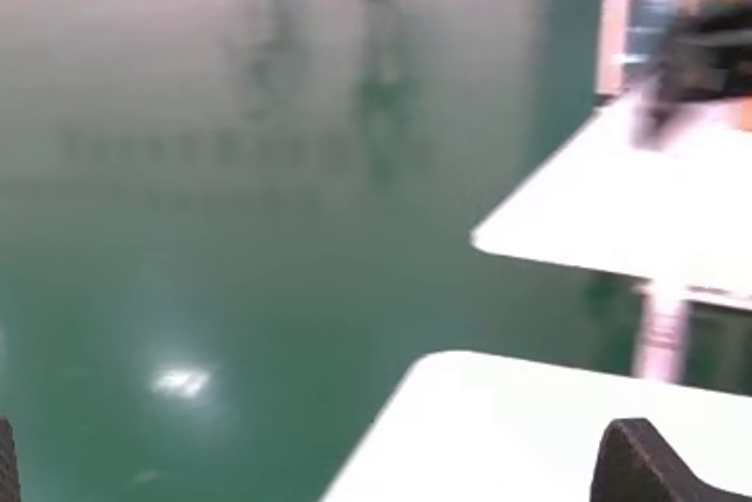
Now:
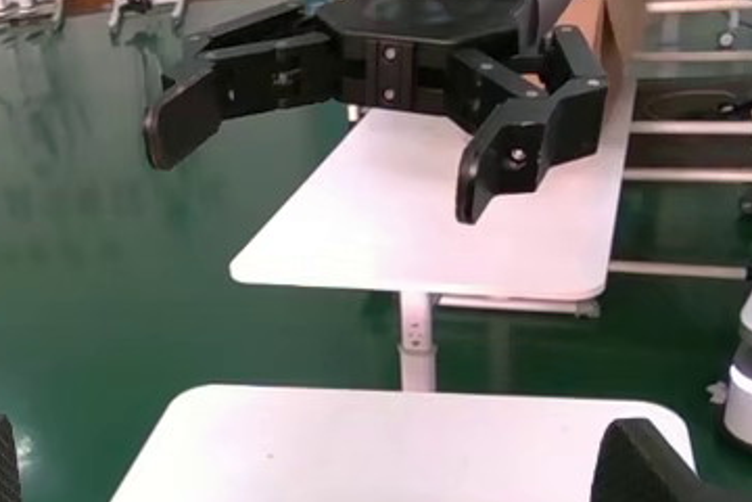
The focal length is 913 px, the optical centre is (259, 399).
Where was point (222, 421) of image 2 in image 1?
[472, 387]
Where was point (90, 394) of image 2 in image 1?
[296, 343]
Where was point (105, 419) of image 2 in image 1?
[309, 369]
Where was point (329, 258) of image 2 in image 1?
[581, 236]
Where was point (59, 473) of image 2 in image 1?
[261, 416]
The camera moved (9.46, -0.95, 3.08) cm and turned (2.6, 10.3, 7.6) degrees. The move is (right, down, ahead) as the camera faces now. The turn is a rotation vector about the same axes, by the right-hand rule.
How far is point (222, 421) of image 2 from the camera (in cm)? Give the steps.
Same point in image 1: (472, 387)
Lens distortion: small
Without the rotation = (472, 387) rotated by (-2.6, -10.3, -7.6) degrees = (304, 412)
Shift in x = 304 - 222 = 82 px
Pixels from centre = 304 - 259 = 45 px
Depth = (focal length * move right - pixels from centre * move ahead) / shift = (913 * 9.46 - 45 * 3.08) / 82 = (8636.98 - 138.6) / 82 = 8498.38 / 82 = 103.6 cm
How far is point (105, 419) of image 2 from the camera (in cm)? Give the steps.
Same point in image 1: (309, 369)
Lens distortion: small
Without the rotation = (309, 369) rotated by (-2.6, -10.3, -7.6) degrees = (143, 415)
Shift in x = 143 - 105 = 38 px
Pixels from centre = 143 - 259 = -116 px
Depth = (focal length * move right - pixels from centre * move ahead) / shift = (913 * 9.46 - (-116) * 3.08) / 38 = (8636.98 - (-357.28)) / 38 = 8994.26 / 38 = 236.7 cm
